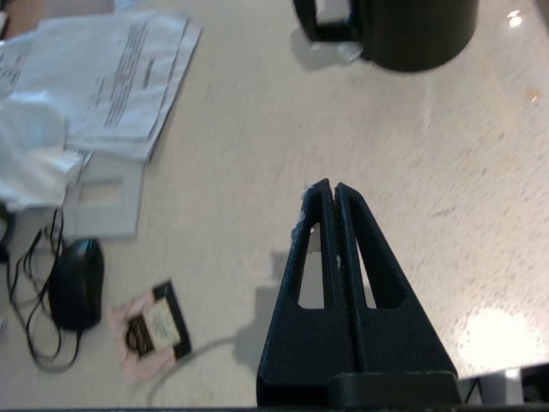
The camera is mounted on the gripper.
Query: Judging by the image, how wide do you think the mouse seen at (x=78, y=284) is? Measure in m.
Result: 0.068 m.
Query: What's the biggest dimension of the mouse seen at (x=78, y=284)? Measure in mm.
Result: 117 mm.
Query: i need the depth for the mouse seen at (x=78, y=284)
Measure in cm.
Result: 46.3 cm.
